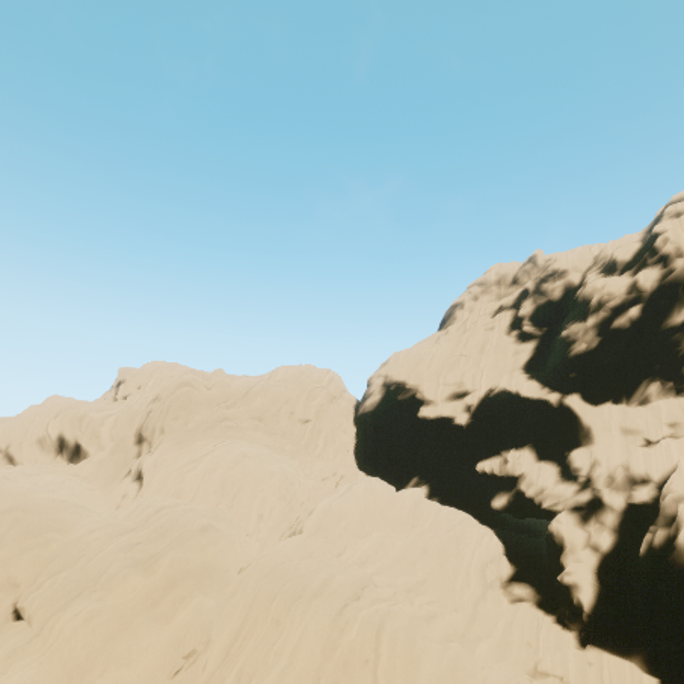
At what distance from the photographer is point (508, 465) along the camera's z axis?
121 feet

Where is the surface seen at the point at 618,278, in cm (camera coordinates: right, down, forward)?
(2134, -484, 3614)

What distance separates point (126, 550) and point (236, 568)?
559cm

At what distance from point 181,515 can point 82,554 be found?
4.77 meters

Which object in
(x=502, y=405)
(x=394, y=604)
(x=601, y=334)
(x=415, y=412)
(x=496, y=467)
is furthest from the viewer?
(x=415, y=412)

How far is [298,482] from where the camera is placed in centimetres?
3968

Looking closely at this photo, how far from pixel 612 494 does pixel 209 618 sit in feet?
77.5

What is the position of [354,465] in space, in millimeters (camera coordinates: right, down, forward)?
(1346, 12675, 49372)

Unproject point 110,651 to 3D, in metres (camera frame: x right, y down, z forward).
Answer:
(-8.95, 12.09, 19.44)

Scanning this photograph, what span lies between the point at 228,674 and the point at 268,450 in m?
19.7

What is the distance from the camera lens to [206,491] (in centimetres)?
3406

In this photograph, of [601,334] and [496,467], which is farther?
[496,467]

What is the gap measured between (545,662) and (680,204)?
33.0 metres

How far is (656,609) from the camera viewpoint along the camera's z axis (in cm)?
2618

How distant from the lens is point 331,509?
32.6 metres

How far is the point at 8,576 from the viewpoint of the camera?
22137 mm

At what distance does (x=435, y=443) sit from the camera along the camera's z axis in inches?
1769

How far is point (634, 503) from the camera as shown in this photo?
2801cm

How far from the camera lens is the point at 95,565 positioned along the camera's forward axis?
22.6 meters

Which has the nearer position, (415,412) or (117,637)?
(117,637)

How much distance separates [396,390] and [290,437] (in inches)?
452

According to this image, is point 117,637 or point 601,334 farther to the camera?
point 601,334

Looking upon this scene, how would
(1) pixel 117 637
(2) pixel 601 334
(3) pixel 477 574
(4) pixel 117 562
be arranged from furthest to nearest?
(2) pixel 601 334, (3) pixel 477 574, (4) pixel 117 562, (1) pixel 117 637
